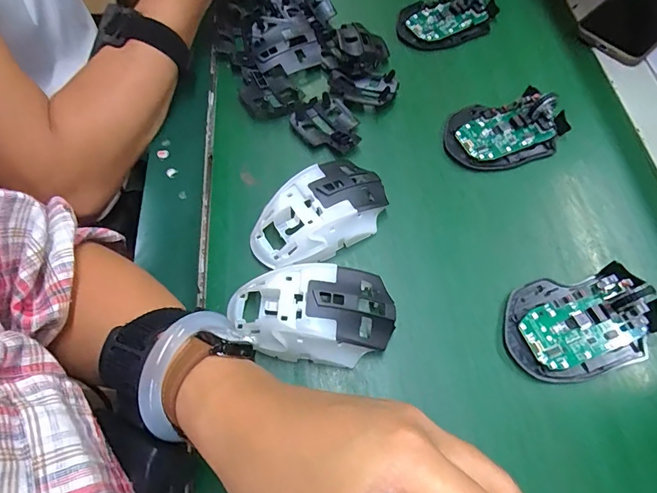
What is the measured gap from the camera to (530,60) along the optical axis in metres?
0.422

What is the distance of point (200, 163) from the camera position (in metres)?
0.359

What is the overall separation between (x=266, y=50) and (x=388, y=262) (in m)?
0.235

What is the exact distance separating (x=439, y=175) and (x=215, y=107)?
0.722 ft

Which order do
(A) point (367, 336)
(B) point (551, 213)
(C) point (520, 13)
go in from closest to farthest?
1. (A) point (367, 336)
2. (B) point (551, 213)
3. (C) point (520, 13)

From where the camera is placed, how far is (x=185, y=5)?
0.355m

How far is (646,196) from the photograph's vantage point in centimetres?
36.5

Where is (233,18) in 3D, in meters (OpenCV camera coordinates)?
(-0.097, -0.233, 0.424)

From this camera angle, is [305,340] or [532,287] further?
[532,287]

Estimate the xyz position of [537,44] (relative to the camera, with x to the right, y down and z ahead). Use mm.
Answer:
(216, -209, 433)

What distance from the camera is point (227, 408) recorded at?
0.173 m

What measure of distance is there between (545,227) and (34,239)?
0.362 meters

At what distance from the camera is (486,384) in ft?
0.928

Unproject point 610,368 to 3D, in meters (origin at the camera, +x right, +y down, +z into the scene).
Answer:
(0.198, 0.085, 0.291)

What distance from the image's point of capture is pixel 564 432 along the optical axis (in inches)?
10.59

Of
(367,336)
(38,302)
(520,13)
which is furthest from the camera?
(520,13)

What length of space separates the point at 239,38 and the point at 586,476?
47.3 cm

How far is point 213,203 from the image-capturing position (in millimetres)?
349

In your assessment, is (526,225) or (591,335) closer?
(591,335)

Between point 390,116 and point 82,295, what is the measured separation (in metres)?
0.290

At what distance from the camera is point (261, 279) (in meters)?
0.288

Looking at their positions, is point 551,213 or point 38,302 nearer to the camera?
point 38,302

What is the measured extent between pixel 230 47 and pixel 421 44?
0.645ft
